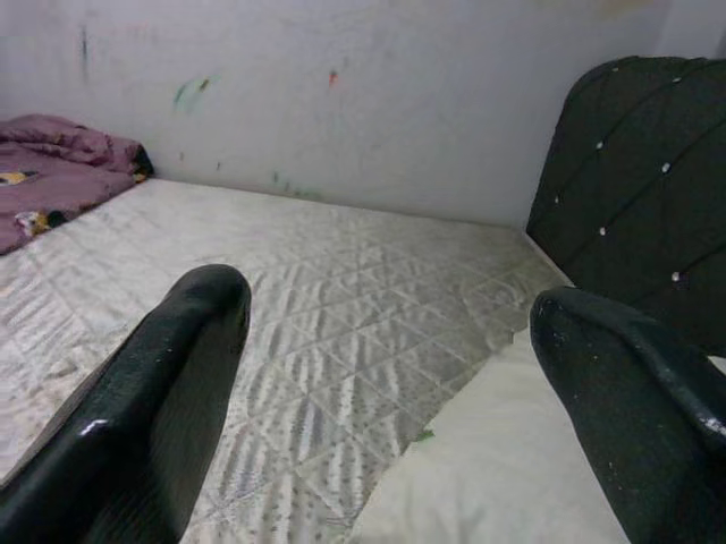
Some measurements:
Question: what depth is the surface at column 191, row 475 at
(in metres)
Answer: 0.075 m

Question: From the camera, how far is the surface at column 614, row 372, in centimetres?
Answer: 7.5 cm

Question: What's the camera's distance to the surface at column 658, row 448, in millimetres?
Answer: 65 mm

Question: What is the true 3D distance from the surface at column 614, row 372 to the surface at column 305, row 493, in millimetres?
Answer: 541 mm

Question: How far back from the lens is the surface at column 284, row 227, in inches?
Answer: 50.3 in

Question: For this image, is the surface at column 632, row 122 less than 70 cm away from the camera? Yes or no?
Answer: no

